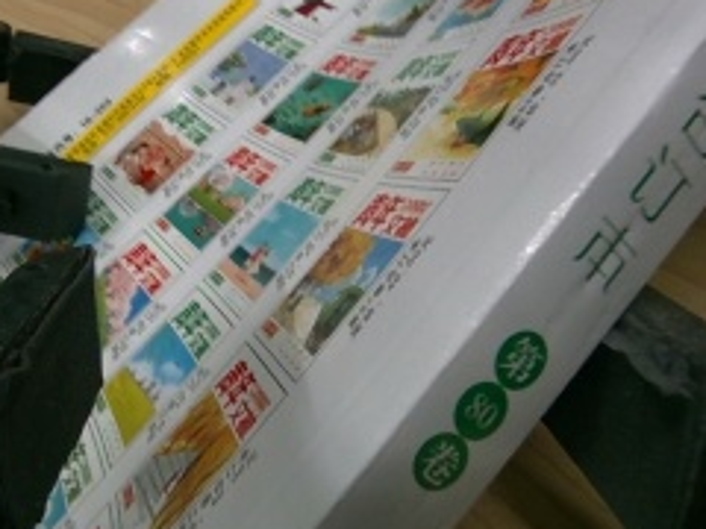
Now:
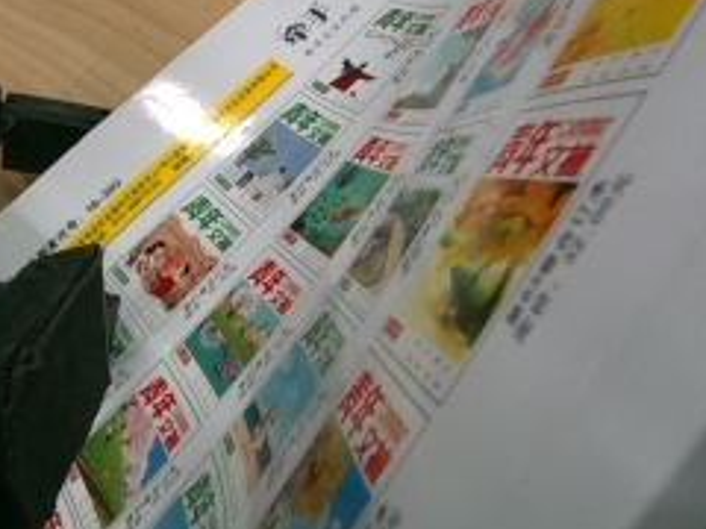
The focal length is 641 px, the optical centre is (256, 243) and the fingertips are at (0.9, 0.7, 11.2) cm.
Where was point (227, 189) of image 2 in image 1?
[203, 97]
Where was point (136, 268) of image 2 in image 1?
[123, 166]
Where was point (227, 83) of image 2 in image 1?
[204, 14]
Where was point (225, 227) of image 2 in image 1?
[200, 126]
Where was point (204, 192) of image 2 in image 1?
[182, 101]
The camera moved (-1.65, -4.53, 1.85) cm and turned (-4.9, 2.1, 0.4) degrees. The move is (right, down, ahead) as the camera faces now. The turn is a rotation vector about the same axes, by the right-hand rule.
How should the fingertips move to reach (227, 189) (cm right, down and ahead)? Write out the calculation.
In image 1: (203, 97)
Lens distortion: small
Corrected for the turn = (203, 97) rotated by (4.9, -2.1, -0.4) degrees = (176, 38)
Shift in y = 38 - 189 = -151 px
Pixels from centre = 38 - 243 = -205 px
Depth = (focal length · move down - pixels from centre · move ahead) / shift = (641 · (-4.53) - (-205) · 1.85) / (-151) = (-2903.73 - (-379.25)) / (-151) = -2524.48 / (-151) = 16.7 cm
Right of the camera = (x - centre x) · depth / focal length = (227 - 256) · 16.7 / 641 = -0.8 cm
Down from the camera = (y - centre y) · depth / focal length = (189 - 243) · 16.7 / 641 = -1.4 cm
Offset = (right, down, depth) - fingertips = (-0.8, -1.4, 16.7) - (0.9, 0.7, 11.2) = (-1.7, -2.1, 5.5) cm
Between the fingers? no
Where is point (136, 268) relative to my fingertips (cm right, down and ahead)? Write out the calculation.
In image 1: (123, 166)
Lens distortion: small
Corrected for the turn = (123, 166) rotated by (4.9, -2.1, -0.4) degrees = (95, 110)
Shift in y = 110 - 268 = -158 px
Pixels from centre = 110 - 243 = -133 px
Depth = (focal length · move down - pixels from centre · move ahead) / shift = (641 · (-4.53) - (-133) · 1.85) / (-158) = (-2903.73 - (-246.05)) / (-158) = -2657.68 / (-158) = 16.8 cm
Right of the camera = (x - centre x) · depth / focal length = (136 - 256) · 16.8 / 641 = -3.1 cm
Down from the camera = (y - centre y) · depth / focal length = (268 - 243) · 16.8 / 641 = 0.7 cm
Offset = (right, down, depth) - fingertips = (-3.1, 0.7, 16.8) - (0.9, 0.7, 11.2) = (-4.0, 0.0, 5.6) cm
Between the fingers? no
